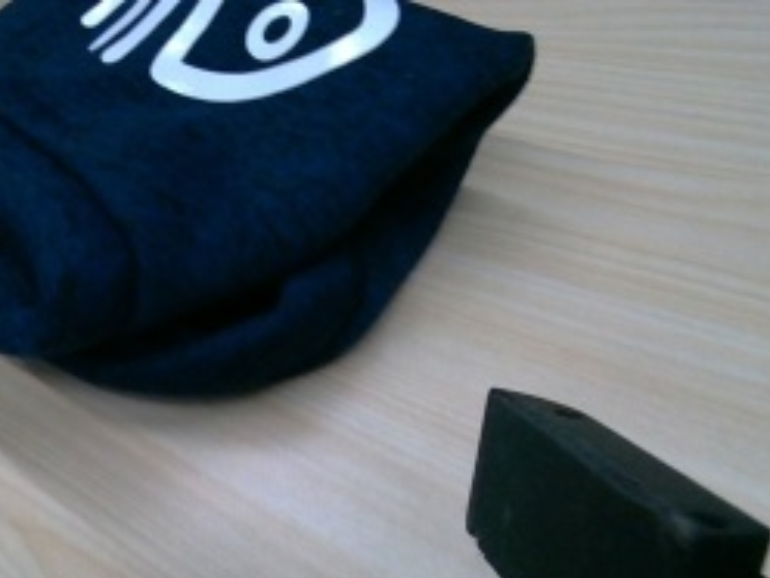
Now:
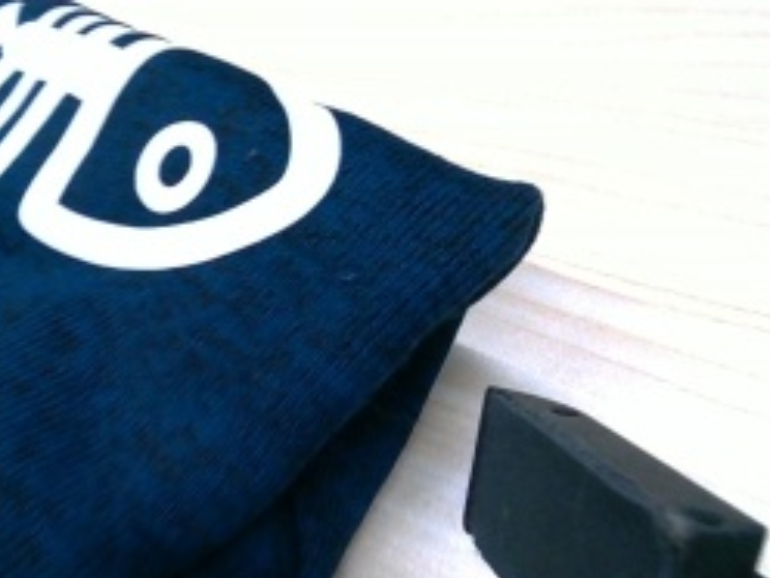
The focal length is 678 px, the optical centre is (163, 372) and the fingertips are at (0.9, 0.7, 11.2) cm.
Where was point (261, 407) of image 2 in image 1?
[348, 153]
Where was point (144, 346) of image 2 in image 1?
[256, 138]
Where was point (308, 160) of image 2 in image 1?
[378, 13]
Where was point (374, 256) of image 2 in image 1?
[426, 63]
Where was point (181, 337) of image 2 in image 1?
[285, 128]
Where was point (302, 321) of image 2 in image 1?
[377, 103]
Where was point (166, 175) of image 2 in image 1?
[269, 36]
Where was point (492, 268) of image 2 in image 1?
[506, 72]
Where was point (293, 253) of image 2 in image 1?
[370, 68]
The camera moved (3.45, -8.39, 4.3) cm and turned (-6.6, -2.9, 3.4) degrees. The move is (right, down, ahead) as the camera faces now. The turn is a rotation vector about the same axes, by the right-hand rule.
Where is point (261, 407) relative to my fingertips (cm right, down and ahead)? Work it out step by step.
In image 1: (348, 153)
Lens distortion: small
Corrected for the turn = (348, 153) rotated by (6.6, 2.9, -3.4) degrees = (378, 46)
Parallax in y = 46 - 407 = -361 px
Pixels from centre = 46 - 372 = -326 px
Depth = (focal length × move down - pixels from centre × move ahead) / parallax = (678 × (-8.39) - (-326) × 4.3) / (-361) = (-5688.42 - (-1401.8)) / (-361) = -4286.62 / (-361) = 11.9 cm
Right of the camera = (x - centre x) × depth / focal length = (261 - 163) × 11.9 / 678 = 1.7 cm
Down from the camera = (y - centre y) × depth / focal length = (407 - 372) × 11.9 / 678 = 0.6 cm
From the fingertips = (right, down, depth) - fingertips = (1.7, 0.6, 11.9) - (0.9, 0.7, 11.2) = (0.8, -0.1, 0.7) cm
Would the fingertips close on that exact spot? maybe
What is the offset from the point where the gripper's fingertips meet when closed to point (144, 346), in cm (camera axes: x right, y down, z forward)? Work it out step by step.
In image 1: (256, 138)
Lens distortion: small
Corrected for the turn = (256, 138) rotated by (6.6, 2.9, -3.4) degrees = (279, 38)
Parallax in y = 38 - 346 = -308 px
Pixels from centre = 38 - 372 = -334 px
Depth = (focal length × move down - pixels from centre × move ahead) / parallax = (678 × (-8.39) - (-334) × 4.3) / (-308) = (-5688.42 - (-1436.2)) / (-308) = -4252.22 / (-308) = 13.8 cm
Right of the camera = (x - centre x) × depth / focal length = (144 - 163) × 13.8 / 678 = -0.4 cm
Down from the camera = (y - centre y) × depth / focal length = (346 - 372) × 13.8 / 678 = -0.5 cm
From the fingertips = (right, down, depth) - fingertips = (-0.4, -0.5, 13.8) - (0.9, 0.7, 11.2) = (-1.3, -1.2, 2.6) cm
Would the fingertips close on that exact spot? no
